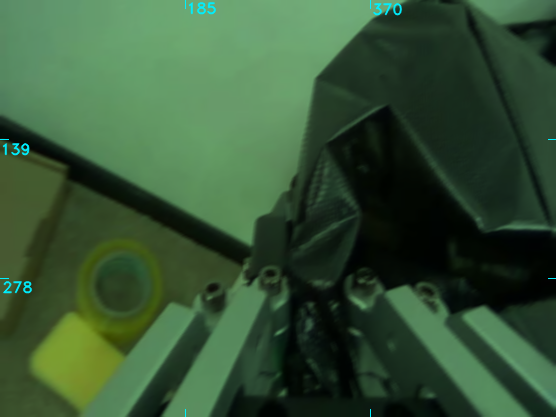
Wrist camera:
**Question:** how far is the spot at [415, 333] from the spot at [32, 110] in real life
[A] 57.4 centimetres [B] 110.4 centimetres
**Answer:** [A] 57.4 centimetres

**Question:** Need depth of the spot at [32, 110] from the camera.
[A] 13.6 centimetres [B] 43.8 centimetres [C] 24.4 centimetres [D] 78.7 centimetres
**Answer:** [B] 43.8 centimetres

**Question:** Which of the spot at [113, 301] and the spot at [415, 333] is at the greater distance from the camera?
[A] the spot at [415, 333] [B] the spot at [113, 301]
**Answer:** [B] the spot at [113, 301]

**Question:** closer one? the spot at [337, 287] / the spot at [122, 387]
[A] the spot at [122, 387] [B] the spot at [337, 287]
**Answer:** [A] the spot at [122, 387]

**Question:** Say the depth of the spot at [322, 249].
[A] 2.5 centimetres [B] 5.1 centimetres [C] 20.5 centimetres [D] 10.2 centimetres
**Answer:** [D] 10.2 centimetres

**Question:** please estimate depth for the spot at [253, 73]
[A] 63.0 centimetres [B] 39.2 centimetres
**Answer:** [B] 39.2 centimetres

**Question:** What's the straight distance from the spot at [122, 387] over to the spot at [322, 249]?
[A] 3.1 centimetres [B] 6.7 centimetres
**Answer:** [B] 6.7 centimetres

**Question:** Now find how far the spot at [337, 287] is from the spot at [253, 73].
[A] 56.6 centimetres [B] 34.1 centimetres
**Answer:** [B] 34.1 centimetres

